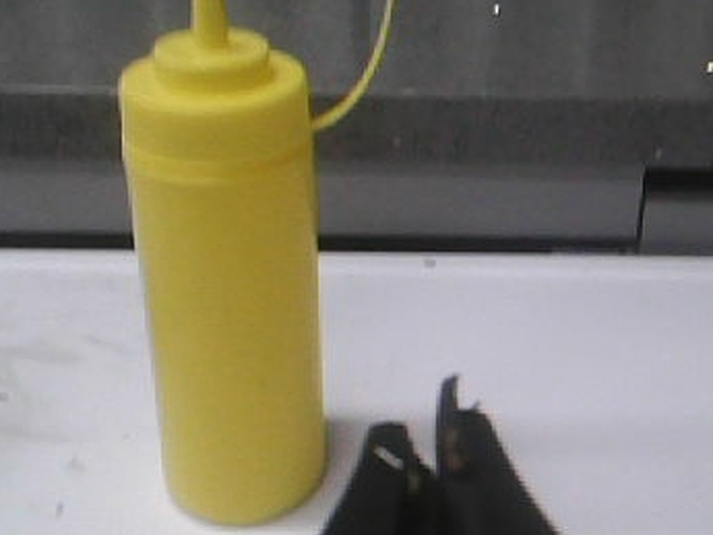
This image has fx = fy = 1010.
- How should I move, left or right, to get my gripper in line with the bottle near (220,129)?
- left
- From the fingertips, how far forward (along the gripper axis) is the bottle near (220,129)?
- 208 mm
